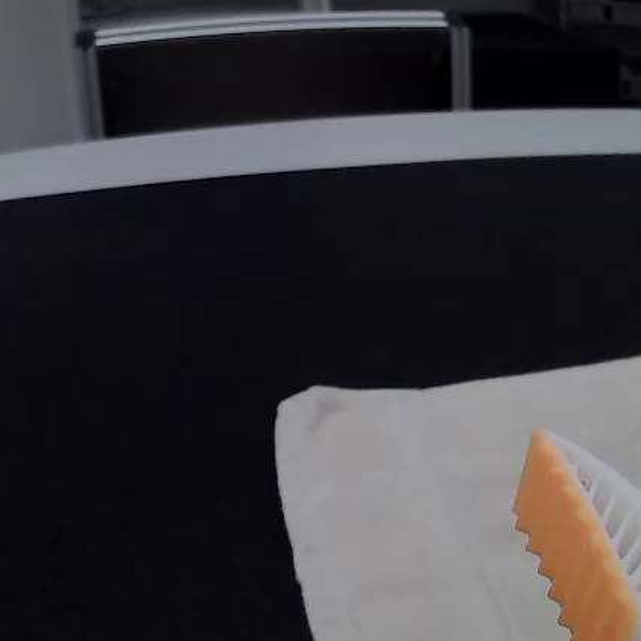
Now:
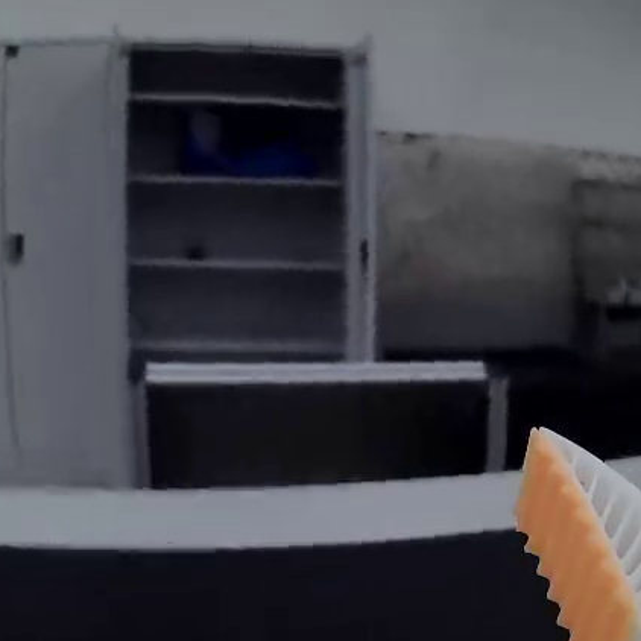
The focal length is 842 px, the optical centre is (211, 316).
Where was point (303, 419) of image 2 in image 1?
[259, 69]
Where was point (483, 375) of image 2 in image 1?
[444, 24]
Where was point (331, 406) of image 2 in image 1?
[287, 54]
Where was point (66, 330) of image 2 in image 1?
[17, 23]
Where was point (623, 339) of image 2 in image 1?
[586, 13]
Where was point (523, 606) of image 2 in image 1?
[504, 230]
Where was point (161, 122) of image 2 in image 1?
out of view
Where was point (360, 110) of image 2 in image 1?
out of view
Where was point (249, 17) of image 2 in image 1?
out of view
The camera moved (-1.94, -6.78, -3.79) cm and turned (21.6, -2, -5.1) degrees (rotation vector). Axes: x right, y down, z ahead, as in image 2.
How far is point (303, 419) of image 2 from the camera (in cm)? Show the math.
Same point in image 1: (259, 69)
Lens distortion: too large to triangulate
Depth ≈ 170.9 cm
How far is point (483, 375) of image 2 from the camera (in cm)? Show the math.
Same point in image 1: (444, 24)
Lens distortion: too large to triangulate
Depth ≈ 170.2 cm
